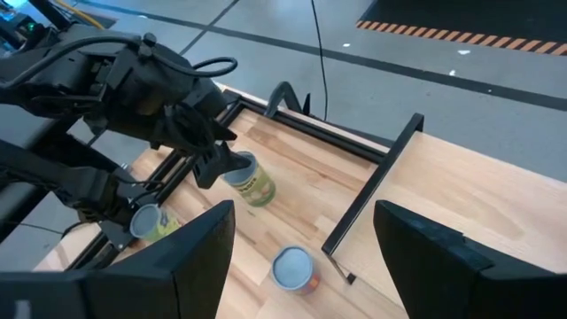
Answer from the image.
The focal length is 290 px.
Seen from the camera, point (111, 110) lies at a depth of 33.0 centimeters.
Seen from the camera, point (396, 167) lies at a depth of 35.8 centimeters.
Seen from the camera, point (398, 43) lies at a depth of 187.4 centimeters.
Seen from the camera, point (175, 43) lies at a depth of 291.9 centimeters.
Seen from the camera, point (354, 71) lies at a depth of 186.5 centimeters.
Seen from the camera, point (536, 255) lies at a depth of 26.7 centimeters.
